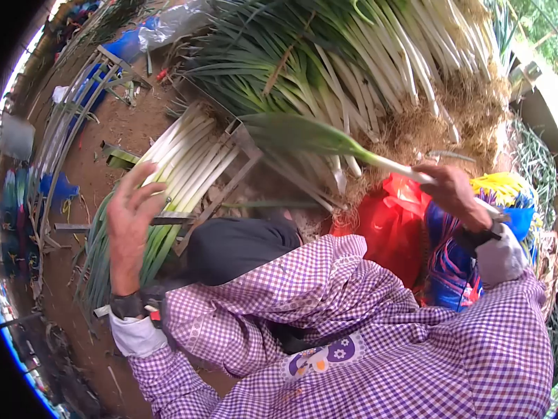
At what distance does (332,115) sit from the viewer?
563 millimetres

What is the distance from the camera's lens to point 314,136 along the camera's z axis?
520mm

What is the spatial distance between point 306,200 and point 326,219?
102 millimetres

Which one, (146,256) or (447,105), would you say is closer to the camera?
(447,105)

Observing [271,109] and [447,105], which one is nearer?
[447,105]

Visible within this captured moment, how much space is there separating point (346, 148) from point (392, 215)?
0.391 meters

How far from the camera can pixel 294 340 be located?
0.367 meters

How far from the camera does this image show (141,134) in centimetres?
92.0

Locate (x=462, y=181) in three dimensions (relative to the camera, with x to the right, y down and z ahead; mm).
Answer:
(297, -44, 252)

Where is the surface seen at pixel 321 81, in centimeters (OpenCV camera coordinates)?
(11.7, -38.5, 55.4)

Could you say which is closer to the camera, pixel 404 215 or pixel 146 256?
pixel 146 256

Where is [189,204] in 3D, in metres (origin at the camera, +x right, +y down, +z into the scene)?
(-0.272, -0.013, 0.608)

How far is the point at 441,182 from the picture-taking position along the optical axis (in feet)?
0.899

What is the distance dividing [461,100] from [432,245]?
489 millimetres

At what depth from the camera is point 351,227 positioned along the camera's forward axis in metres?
0.738

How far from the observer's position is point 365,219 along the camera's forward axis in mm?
725

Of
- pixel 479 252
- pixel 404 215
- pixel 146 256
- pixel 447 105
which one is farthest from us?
pixel 404 215

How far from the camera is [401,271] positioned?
0.751 metres

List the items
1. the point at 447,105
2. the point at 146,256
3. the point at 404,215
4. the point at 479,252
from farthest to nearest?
the point at 404,215 → the point at 146,256 → the point at 447,105 → the point at 479,252

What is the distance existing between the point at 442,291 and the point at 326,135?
1.812 ft

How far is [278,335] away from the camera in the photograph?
0.380 meters

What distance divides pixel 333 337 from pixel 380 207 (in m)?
0.507

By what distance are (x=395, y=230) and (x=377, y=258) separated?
5.12 inches
